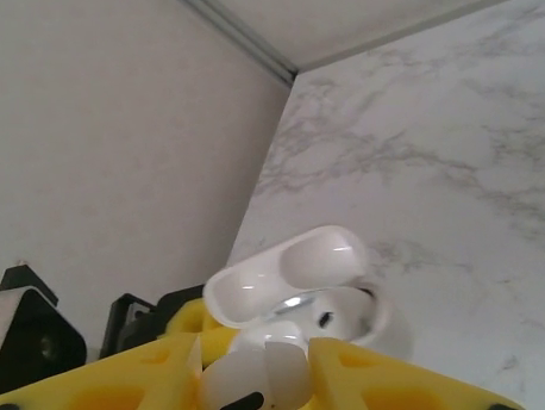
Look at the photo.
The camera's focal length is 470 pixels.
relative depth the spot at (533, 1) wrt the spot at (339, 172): -12.2 cm
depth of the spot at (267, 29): 84.9 cm
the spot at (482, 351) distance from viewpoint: 42.5 cm
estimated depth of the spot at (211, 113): 84.2 cm
